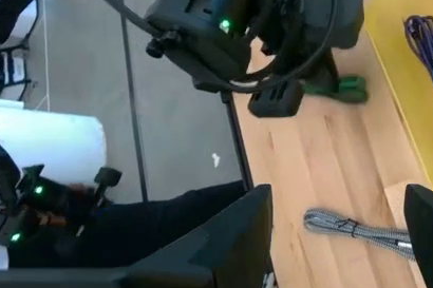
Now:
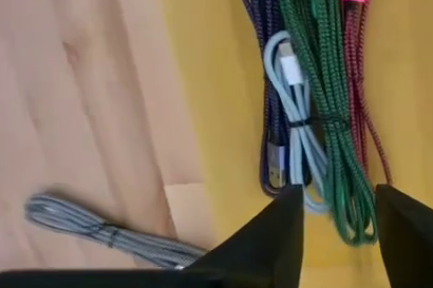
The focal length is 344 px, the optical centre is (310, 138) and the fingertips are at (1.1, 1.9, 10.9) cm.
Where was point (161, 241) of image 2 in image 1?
[384, 230]
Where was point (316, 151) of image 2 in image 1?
out of view
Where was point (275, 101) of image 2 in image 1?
out of view
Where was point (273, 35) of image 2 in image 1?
out of view
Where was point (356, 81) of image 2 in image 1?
out of view
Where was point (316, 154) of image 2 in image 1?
out of view
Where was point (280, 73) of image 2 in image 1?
out of view
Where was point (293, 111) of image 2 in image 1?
out of view
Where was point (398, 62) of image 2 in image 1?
out of view
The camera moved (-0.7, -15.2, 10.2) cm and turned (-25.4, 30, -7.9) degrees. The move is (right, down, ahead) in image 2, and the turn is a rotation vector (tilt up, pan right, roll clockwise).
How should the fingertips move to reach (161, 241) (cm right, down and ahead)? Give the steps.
In image 1: (384, 230)
Lens distortion: small
Corrected for the turn = (384, 230) rotated by (25.4, -30, 7.9) degrees = (194, 68)
Parallax in y = 68 - 241 = -173 px
Pixels from centre = 68 - 138 = -70 px
Depth = (focal length * move down - pixels from centre * move ahead) / parallax = (344 * (-15.2) - (-70) * 10.2) / (-173) = (-5228.8 - (-714)) / (-173) = -4514.8 / (-173) = 26.1 cm
Right of the camera = (x - centre x) * depth / focal length = (161 - 310) * 26.1 / 344 = -11.3 cm
Down from the camera = (y - centre y) * depth / focal length = (241 - 138) * 26.1 / 344 = 7.8 cm
Offset = (right, down, depth) - fingertips = (-11.3, 7.8, 26.1) - (1.1, 1.9, 10.9) = (-12.4, 5.9, 15.2) cm
Between the fingers? no
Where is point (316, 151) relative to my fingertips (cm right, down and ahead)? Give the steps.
In image 1: out of view, so can't triangulate
Depth by eye ≈ 20.7 cm
Right of the camera = (x - centre x) * depth / focal length = (316 - 310) * 20.7 / 344 = 0.4 cm
Down from the camera = (y - centre y) * depth / focal length = (151 - 138) * 20.7 / 344 = 0.8 cm
Offset = (right, down, depth) - fingertips = (0.4, 0.8, 20.7) - (1.1, 1.9, 10.9) = (-0.7, -1.1, 9.8) cm
Between the fingers? no
